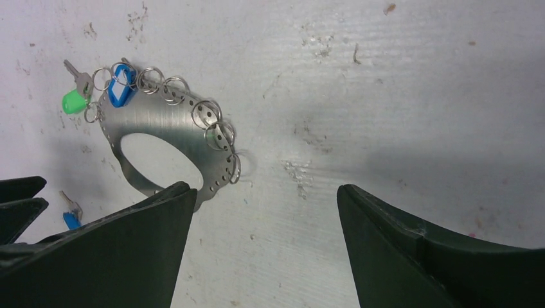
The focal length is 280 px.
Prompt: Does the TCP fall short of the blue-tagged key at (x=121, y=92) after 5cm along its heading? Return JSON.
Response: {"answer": true}

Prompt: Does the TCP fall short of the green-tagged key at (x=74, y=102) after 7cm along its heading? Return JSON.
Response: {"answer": true}

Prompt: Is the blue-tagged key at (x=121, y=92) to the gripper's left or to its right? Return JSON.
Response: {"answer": "left"}

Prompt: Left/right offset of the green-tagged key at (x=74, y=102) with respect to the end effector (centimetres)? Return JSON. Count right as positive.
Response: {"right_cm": -21.7}

